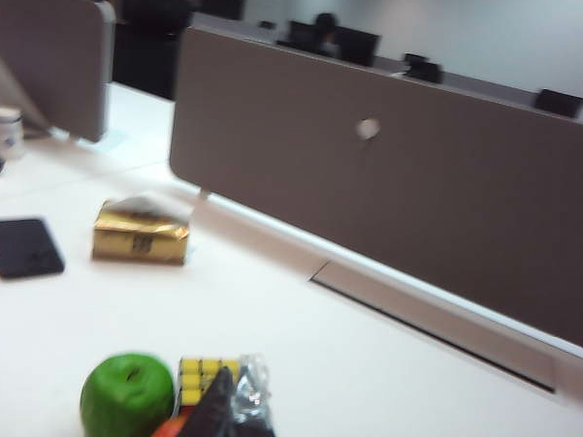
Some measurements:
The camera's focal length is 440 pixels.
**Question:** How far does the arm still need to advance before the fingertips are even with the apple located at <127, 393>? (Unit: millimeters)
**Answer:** 161 mm

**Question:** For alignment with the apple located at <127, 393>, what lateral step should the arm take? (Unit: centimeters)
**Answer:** left by 11.7 cm

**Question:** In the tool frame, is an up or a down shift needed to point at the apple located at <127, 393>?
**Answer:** down

